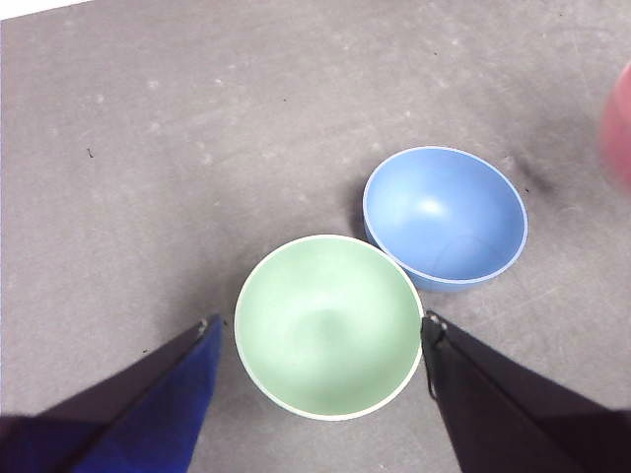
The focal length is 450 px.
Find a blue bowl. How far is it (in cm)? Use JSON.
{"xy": [444, 212], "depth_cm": 47.9}
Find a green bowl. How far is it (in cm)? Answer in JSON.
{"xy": [329, 310], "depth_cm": 42.7}
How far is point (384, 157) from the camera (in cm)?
53.6
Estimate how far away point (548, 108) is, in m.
0.59
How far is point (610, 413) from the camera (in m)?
0.06
